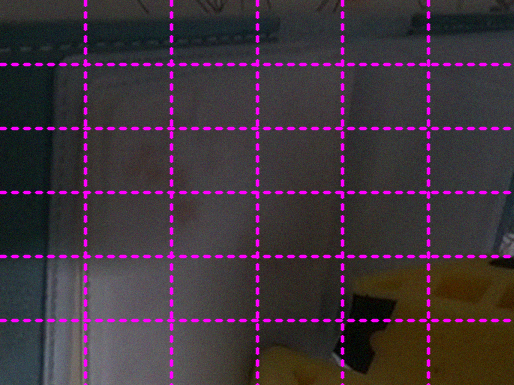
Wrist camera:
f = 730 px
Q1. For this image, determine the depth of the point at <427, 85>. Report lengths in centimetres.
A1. 16.2

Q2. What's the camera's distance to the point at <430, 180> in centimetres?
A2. 17.3

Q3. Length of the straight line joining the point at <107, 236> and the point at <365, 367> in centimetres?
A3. 7.2

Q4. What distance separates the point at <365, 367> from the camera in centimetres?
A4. 15.6

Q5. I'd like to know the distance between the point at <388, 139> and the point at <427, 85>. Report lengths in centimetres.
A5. 1.6

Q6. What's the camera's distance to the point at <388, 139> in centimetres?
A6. 15.6

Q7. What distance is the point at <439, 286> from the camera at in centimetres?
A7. 15.5

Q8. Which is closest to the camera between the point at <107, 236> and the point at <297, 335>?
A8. point at <107, 236>

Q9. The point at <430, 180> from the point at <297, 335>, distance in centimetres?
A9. 4.9

